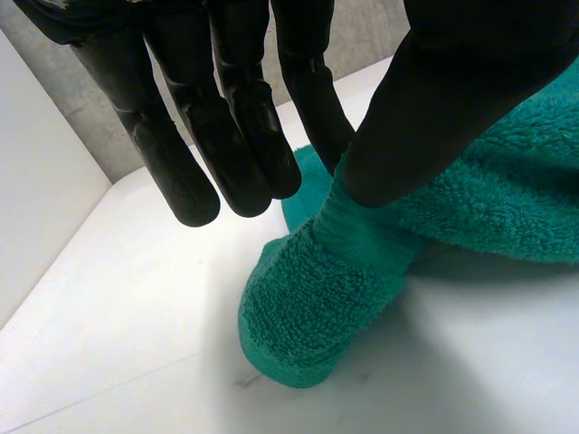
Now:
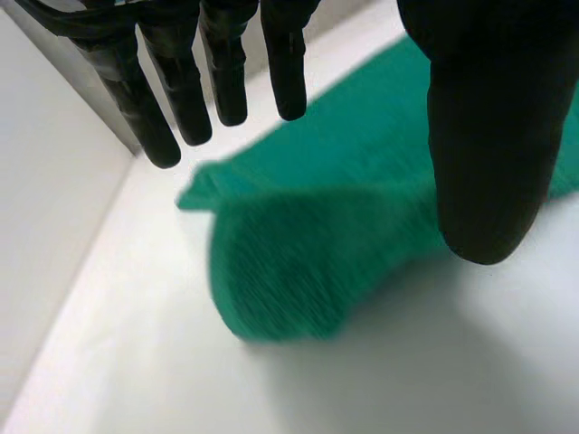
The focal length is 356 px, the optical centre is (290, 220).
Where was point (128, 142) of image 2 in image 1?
[110, 170]
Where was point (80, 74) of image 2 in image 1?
[65, 92]
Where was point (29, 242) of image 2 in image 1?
out of view
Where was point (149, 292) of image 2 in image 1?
[79, 368]
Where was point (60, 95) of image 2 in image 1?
[38, 111]
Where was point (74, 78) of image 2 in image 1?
[59, 95]
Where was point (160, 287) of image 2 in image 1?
[93, 365]
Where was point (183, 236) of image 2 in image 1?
[138, 294]
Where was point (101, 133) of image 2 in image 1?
[78, 155]
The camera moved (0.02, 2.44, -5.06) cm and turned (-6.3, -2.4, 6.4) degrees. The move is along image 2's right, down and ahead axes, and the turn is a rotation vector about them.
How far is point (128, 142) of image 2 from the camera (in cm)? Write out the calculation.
Match in image 1: (110, 170)
Lens distortion: small
Corrected for the turn = (110, 170) rotated by (6.3, 2.4, -6.4) degrees = (119, 151)
Parallax in x = 119 − 128 = -9 px, too small to triangulate
Depth ≈ 72.3 cm
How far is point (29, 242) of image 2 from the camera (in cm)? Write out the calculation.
Match in image 1: out of view, so can't triangulate
Depth ≈ 38.8 cm
